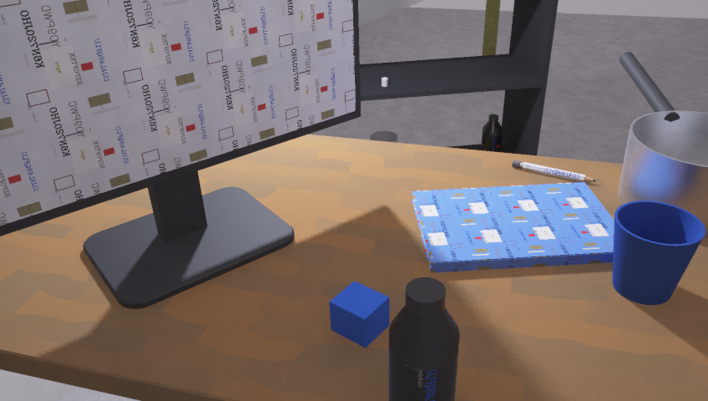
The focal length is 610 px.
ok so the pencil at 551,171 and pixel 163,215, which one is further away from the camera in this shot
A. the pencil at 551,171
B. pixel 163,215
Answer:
A. the pencil at 551,171
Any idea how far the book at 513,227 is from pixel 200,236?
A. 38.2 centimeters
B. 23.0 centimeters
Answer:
A. 38.2 centimeters
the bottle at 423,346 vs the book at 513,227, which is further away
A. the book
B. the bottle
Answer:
A. the book
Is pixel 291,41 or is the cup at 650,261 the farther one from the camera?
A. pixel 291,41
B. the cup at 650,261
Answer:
A. pixel 291,41
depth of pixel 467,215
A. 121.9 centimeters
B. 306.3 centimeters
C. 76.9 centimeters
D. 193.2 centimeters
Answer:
C. 76.9 centimeters
